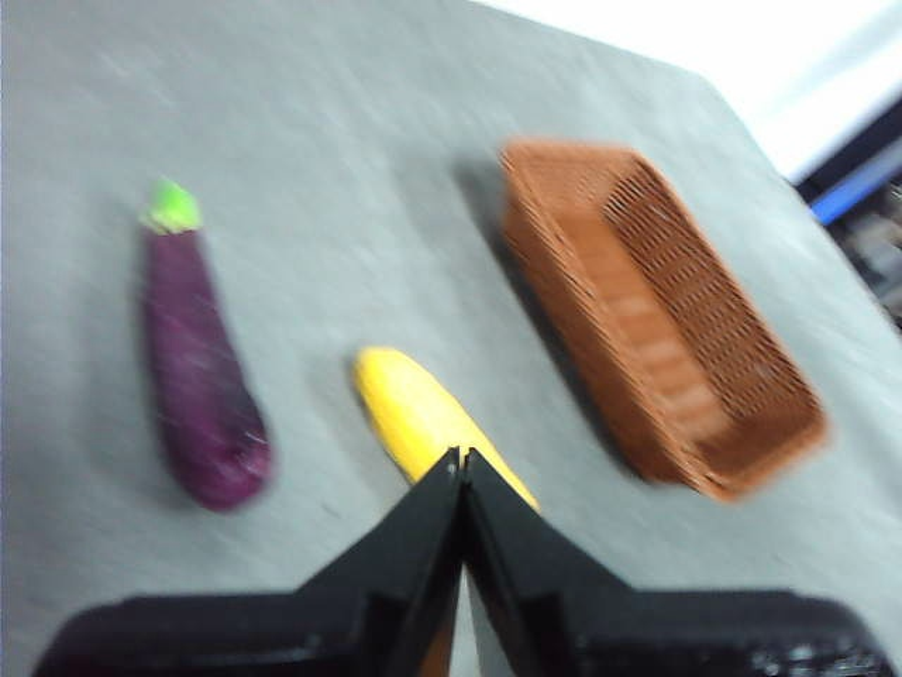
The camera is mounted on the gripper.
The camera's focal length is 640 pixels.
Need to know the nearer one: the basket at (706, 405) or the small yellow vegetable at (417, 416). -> the small yellow vegetable
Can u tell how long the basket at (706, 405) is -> 0.283 m
